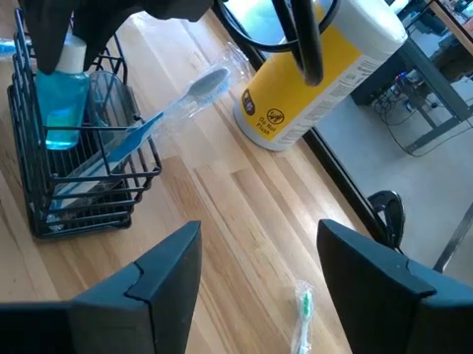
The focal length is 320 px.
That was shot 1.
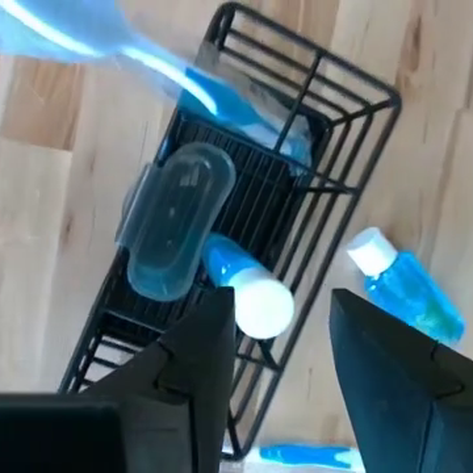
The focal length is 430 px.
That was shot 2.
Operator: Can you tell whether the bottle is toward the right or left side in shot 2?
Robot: right
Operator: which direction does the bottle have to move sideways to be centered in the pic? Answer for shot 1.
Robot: right
